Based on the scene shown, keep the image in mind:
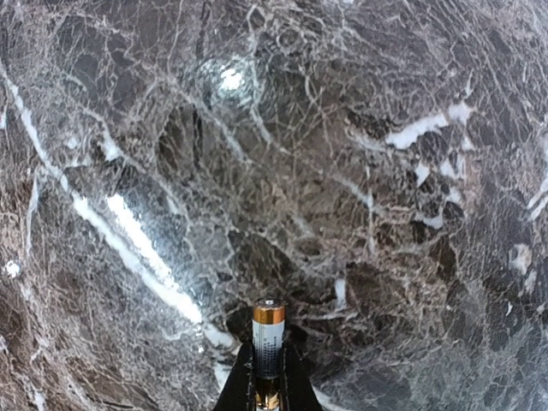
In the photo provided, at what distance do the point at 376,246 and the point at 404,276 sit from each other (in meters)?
0.016

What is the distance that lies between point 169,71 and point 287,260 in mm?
76

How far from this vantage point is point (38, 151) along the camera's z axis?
0.096 meters

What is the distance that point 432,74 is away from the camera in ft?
0.286

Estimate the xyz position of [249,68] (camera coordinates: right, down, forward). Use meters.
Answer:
(-0.005, -0.046, 0.090)

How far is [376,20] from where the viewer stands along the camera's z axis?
0.087 meters

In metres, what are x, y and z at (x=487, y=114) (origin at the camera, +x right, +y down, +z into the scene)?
(0.085, -0.035, 0.087)

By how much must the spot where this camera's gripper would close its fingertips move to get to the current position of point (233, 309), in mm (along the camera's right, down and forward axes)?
(-12, -17, 2)

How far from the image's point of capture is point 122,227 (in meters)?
0.096

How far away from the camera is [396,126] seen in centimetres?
8.9

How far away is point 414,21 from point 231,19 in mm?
68

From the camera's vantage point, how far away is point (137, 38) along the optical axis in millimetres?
91

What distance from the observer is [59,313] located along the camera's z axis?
0.100 meters

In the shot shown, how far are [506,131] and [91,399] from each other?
0.218m

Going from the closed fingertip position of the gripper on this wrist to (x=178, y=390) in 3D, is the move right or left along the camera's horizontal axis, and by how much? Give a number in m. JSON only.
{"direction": "left", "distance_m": 0.036}

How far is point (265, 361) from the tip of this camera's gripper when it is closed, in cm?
0.8

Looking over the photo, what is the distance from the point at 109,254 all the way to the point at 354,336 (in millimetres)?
94

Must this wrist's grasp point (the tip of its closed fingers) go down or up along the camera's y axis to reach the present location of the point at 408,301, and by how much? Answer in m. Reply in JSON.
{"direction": "up", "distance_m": 0.018}

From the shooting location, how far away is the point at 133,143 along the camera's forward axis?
0.307 ft

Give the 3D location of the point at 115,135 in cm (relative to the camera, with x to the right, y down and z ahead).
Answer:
(-5.4, -2.5, 9.4)

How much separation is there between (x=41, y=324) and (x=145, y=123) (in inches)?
4.14

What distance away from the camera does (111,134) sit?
9.4cm
